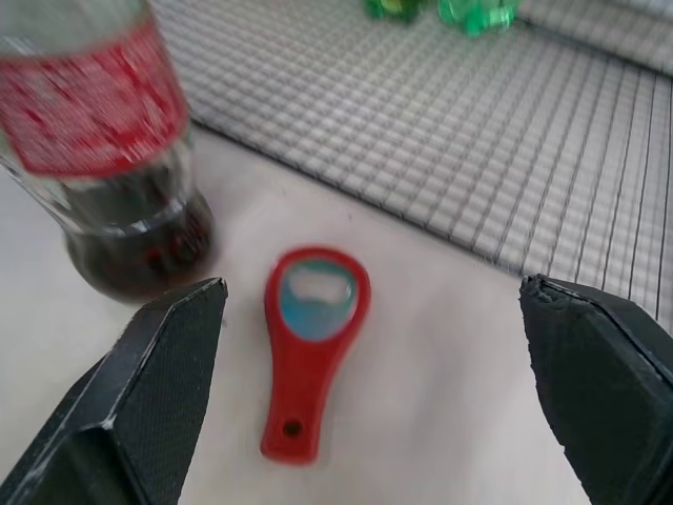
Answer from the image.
Input: How much farther than the spot at column 423, row 332 is the spot at column 472, row 185 from the camera? No need to be exact. Say it as you would aloud.
Output: Sixty-one millimetres.
Input: Which has the larger distance to the camera, the opener at column 306, row 348 or the spot at column 38, row 122?
Output: The opener at column 306, row 348.
Input: What distance is the spot at column 61, row 63 from the camera at? No need to be exact. Say it as you would aloud.
Output: Ninety millimetres.
Input: Is the camera more than 58 millimetres away from the spot at column 369, row 488?
Output: Yep.
Input: Distance of the spot at column 259, row 258 from the lens? No need to be exact. Say it as you would aloud.
Output: One hundred eighty-nine millimetres.
Input: Under 400 millimetres from the camera, the spot at column 378, row 49?
Output: Yep.
Input: What distance separates the spot at column 423, row 332 from the opener at column 306, row 348? No need to be exact. Say it as you would aloud.
Output: Fifty millimetres.
